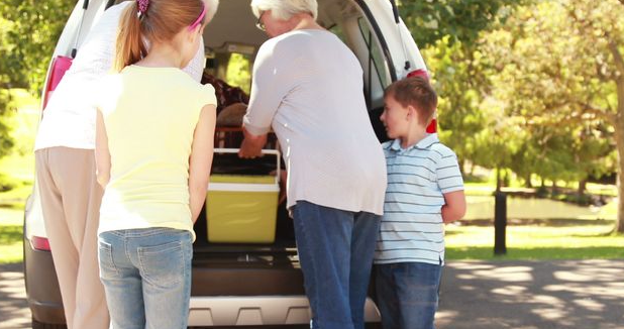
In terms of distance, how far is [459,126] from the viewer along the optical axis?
28143 millimetres

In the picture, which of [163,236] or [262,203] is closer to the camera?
[163,236]

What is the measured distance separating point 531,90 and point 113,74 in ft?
65.9

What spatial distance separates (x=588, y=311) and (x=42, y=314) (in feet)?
14.6

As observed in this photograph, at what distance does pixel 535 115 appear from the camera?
23148 mm

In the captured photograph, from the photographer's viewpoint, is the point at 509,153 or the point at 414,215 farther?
the point at 509,153

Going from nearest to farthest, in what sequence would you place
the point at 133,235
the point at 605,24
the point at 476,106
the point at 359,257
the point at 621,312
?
the point at 133,235
the point at 359,257
the point at 621,312
the point at 605,24
the point at 476,106

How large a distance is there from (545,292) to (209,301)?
4857 mm

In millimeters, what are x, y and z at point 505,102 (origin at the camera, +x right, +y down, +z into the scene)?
(4553, -1461, 23474)

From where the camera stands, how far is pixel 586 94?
911 inches

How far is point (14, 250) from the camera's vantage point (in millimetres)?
14686

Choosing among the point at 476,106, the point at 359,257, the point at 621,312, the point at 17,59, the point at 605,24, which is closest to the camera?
the point at 359,257

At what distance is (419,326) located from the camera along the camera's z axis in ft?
14.2

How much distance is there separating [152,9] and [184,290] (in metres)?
0.97

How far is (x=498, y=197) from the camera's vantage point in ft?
40.5

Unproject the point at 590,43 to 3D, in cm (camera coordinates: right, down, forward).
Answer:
(608, -264, 2179)

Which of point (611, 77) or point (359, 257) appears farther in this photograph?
point (611, 77)

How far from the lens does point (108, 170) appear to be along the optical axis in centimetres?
345

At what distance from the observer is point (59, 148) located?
3.76m

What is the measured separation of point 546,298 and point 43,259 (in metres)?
4.86

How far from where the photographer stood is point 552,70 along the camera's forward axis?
22.4m

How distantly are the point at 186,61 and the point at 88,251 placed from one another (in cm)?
82

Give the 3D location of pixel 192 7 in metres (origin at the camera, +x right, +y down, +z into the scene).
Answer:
(-0.41, -0.54, 3.47)
